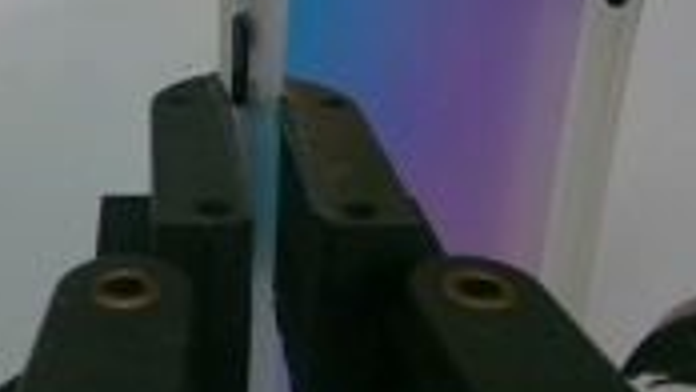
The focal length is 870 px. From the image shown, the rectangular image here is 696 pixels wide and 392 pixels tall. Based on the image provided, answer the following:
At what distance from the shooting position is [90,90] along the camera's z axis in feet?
0.857

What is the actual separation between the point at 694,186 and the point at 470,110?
17.6cm

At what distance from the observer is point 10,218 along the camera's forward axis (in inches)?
8.89

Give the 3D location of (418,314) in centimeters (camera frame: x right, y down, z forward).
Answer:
(0.5, 0.9, 7.5)

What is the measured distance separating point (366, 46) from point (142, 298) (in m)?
0.105

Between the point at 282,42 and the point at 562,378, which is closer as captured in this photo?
the point at 562,378

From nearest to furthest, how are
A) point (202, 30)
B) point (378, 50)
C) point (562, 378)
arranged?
point (562, 378)
point (378, 50)
point (202, 30)

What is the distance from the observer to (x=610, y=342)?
0.277m

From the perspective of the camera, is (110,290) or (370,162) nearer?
(110,290)

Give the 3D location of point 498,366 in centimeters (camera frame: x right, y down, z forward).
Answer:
(1.0, 1.2, 6.8)

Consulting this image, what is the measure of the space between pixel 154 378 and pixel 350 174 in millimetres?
35

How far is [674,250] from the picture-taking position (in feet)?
1.019

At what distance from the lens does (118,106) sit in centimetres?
26.2

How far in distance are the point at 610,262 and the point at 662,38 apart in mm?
131

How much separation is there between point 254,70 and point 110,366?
6.2 centimetres

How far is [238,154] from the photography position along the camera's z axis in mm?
93

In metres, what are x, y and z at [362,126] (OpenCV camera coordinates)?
(0.001, -0.008, 0.103)

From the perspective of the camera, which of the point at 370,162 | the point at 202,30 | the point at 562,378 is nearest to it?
the point at 562,378

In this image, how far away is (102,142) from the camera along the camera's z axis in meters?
0.252

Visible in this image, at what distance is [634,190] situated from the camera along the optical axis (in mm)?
322

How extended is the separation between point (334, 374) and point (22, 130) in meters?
0.187

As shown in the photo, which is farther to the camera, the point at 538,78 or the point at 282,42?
the point at 538,78

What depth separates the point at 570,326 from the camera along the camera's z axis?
74 mm
